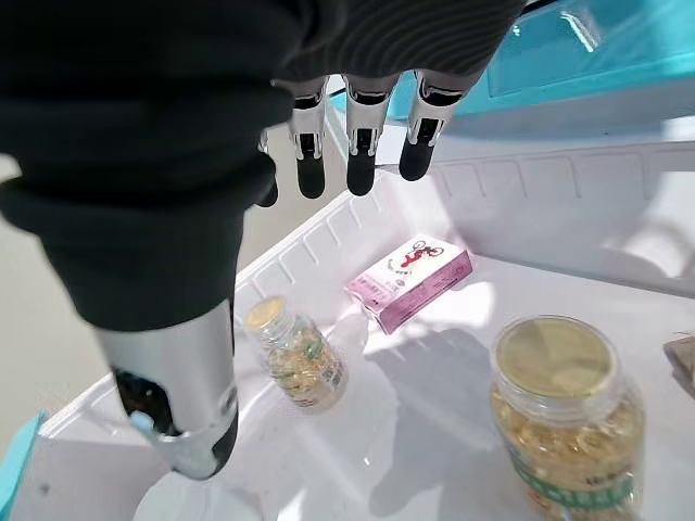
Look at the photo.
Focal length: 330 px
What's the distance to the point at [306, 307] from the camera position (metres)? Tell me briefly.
It's 0.328 metres away.
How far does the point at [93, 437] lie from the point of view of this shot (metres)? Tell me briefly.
Depth: 0.251 metres.
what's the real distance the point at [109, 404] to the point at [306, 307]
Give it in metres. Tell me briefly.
~0.173 metres
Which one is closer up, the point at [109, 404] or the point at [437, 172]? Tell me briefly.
The closer one is the point at [109, 404].
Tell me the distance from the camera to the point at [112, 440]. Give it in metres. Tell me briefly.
It's 0.258 metres away.
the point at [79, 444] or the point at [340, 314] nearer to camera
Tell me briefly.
The point at [79, 444] sits closer.
